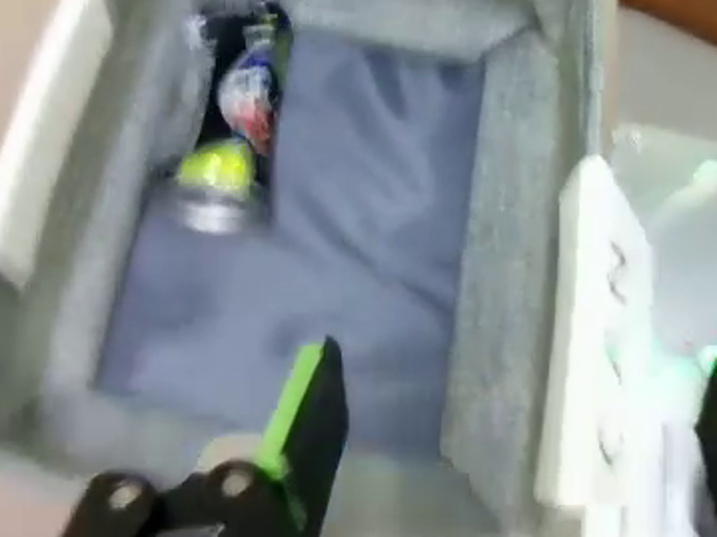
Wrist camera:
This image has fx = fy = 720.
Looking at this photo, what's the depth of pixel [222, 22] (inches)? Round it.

14 in.

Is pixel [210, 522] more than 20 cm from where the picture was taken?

no

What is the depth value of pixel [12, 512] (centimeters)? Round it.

Its depth is about 32 cm.

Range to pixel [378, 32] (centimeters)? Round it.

It's roughly 37 cm from the lens.

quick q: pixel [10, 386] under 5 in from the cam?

no

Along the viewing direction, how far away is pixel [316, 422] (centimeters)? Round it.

Maybe 13 cm.

